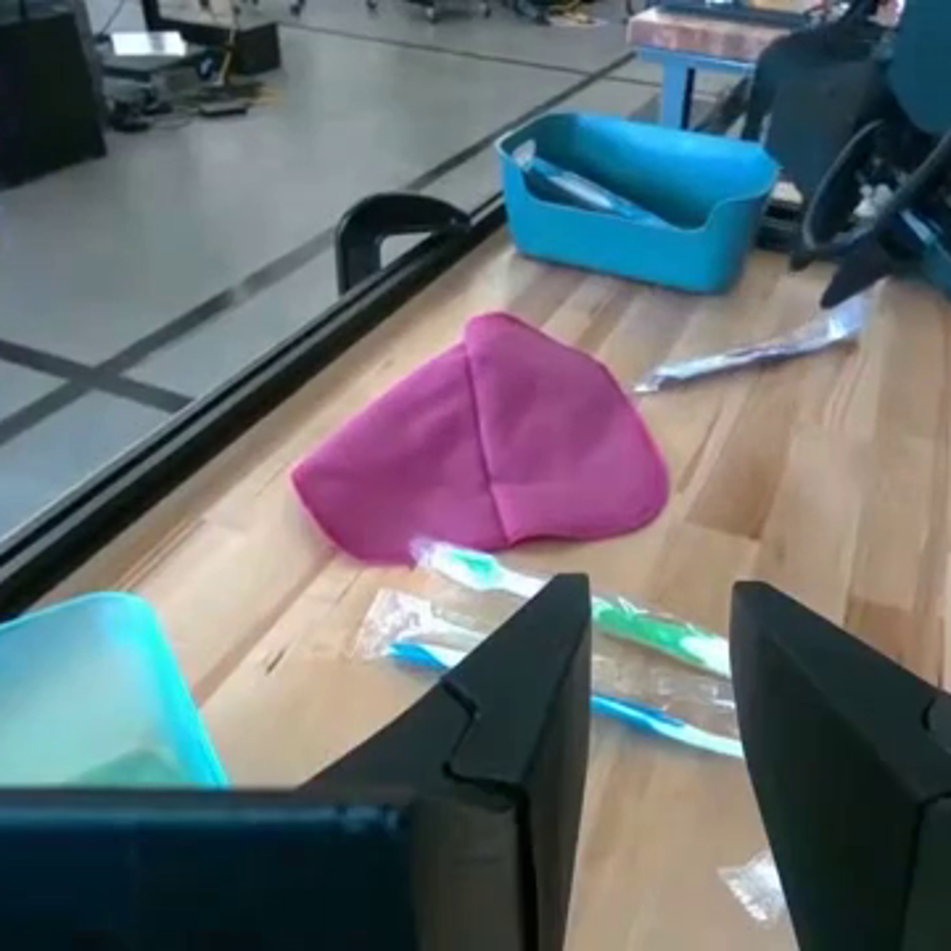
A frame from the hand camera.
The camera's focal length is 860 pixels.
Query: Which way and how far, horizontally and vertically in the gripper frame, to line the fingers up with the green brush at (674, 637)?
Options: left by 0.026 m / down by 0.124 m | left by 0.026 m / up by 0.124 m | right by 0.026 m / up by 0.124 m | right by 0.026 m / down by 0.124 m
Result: right by 0.026 m / down by 0.124 m
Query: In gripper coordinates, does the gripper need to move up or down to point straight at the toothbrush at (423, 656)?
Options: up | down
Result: down
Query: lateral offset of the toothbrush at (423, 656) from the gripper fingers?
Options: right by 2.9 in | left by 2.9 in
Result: left by 2.9 in
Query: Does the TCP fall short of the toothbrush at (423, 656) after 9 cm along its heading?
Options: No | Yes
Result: Yes
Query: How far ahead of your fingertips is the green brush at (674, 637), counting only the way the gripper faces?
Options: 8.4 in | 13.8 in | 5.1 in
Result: 8.4 in
